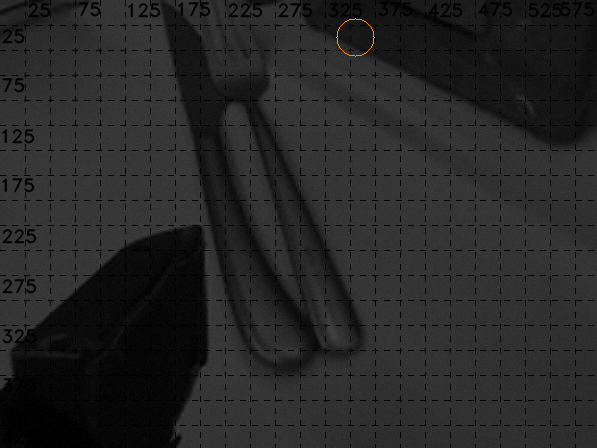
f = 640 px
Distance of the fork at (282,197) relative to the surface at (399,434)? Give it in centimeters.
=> 9.3 centimeters
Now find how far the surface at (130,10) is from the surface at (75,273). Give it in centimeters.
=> 18.0 centimeters
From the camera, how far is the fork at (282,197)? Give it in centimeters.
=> 21.9 centimeters
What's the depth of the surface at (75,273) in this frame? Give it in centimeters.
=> 22.1 centimeters
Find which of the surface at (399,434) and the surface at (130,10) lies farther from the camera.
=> The surface at (130,10)
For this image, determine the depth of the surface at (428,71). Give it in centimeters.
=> 24.4 centimeters
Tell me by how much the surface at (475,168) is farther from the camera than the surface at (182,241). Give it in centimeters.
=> 12.1 centimeters
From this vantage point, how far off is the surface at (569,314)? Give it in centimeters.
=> 16.6 centimeters
